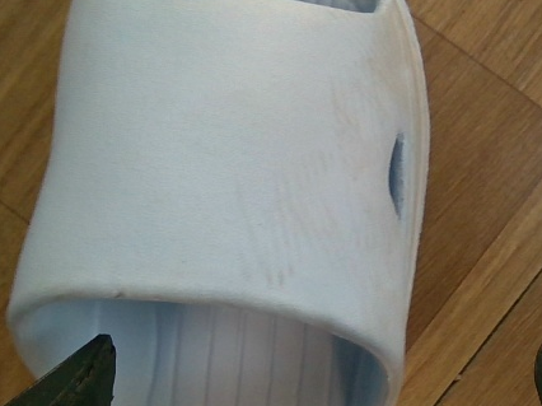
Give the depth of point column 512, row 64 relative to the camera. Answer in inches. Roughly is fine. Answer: Approx. 6 inches.
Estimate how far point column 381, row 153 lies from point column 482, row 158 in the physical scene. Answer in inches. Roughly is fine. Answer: Approx. 2 inches.
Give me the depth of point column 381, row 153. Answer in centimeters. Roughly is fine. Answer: Approx. 11 centimeters.
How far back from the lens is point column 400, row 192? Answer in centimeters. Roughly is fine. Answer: Approx. 12 centimeters.
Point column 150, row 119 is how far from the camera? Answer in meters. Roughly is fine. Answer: Approx. 0.10 meters.
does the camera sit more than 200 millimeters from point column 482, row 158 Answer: No.
